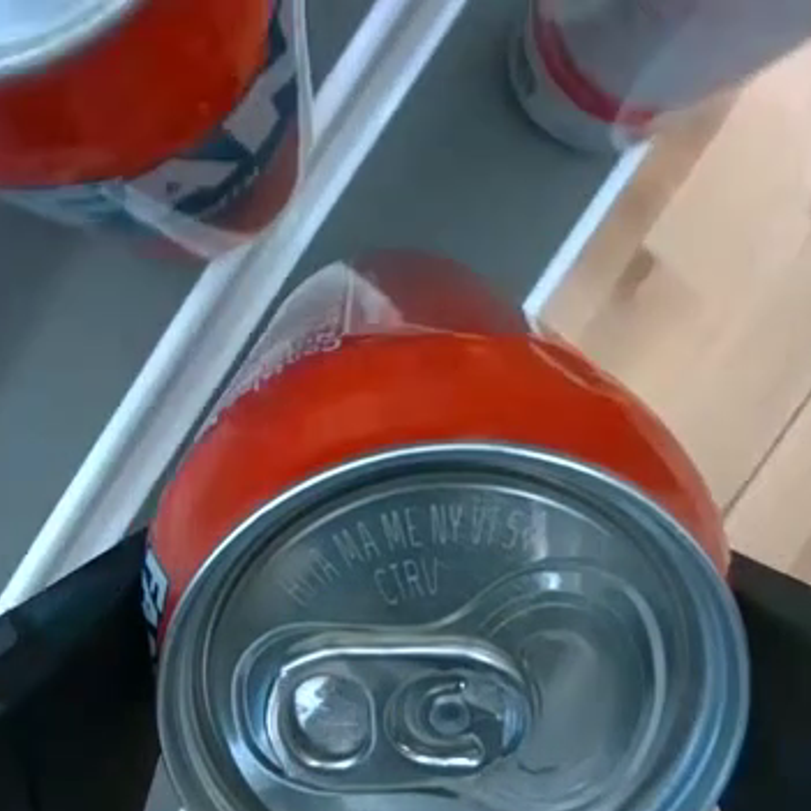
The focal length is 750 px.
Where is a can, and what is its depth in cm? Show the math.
Position in the image: (437, 599)
Endpoints: (151, 541), (724, 541)
Size in the image = 724 − 151 = 573 px
Actual size ≈ 5.9 cm
Distance = focal length × actual size / size in the image = 750 × 5.9 / 573 = 7.7 cm
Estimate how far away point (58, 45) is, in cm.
7.1
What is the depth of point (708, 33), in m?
0.140
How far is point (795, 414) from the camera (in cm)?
27.9
